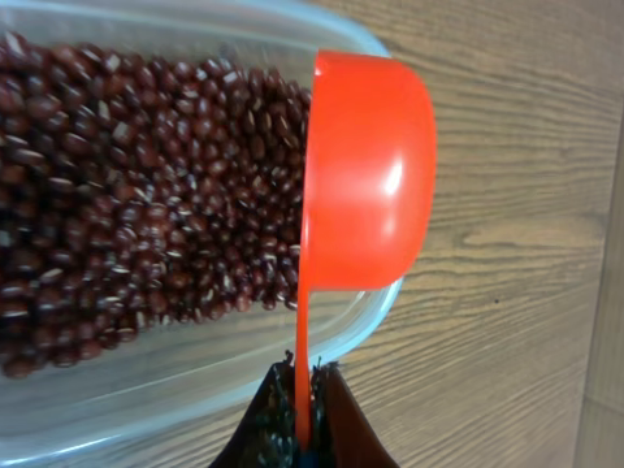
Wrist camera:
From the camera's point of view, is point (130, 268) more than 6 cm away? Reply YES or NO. YES
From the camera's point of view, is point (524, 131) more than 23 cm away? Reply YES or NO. YES
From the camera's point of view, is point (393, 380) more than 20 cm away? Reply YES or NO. YES
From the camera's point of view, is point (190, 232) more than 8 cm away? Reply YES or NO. YES
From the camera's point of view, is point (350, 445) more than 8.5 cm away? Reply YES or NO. NO
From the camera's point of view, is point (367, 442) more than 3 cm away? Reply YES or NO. YES
